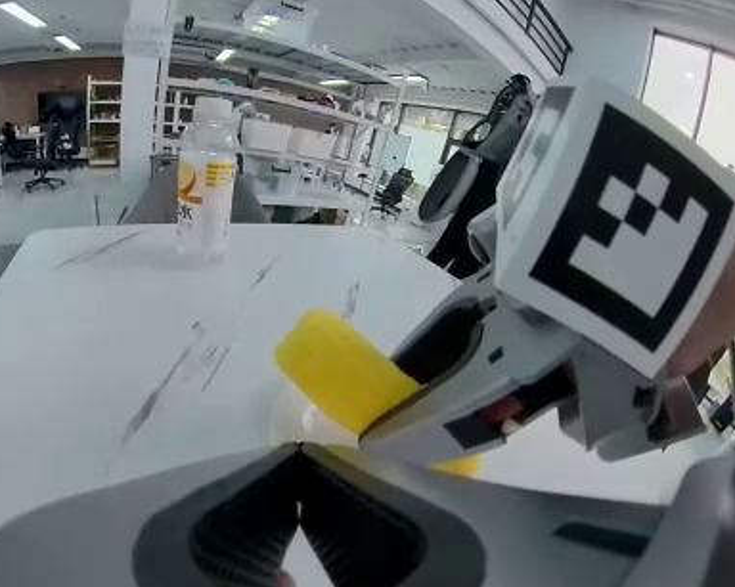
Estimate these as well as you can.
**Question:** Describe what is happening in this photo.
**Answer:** Two grippers are over a white marble-patterned table, and the one on the right, which carries a black and white square marker, is by a yellow object. A clear bottle with a white cap stands further back on the table. Behind it is a bright room with shelves, office chairs and large windows.

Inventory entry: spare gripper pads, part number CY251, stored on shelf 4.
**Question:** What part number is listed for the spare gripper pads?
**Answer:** CY251

**Question:** Camera-wise, the point at (494, 293) or the point at (186, 119), which is closer?
**Answer:** the point at (494, 293)

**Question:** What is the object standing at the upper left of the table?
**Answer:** A clear bottle with a white cap

**Question:** If I'm looking through this camera, how far away is the point at (94, 478)? (Unit: cm) Roughly is fine. Spell it out.
**Answer:** ten centimetres

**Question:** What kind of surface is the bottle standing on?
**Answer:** It stands on a white tabletop with dark marble-like streaks.

**Question:** Is the point at (341, 371) nearer to the point the photo was taken from than the point at (121, 148)?
**Answer:** yes

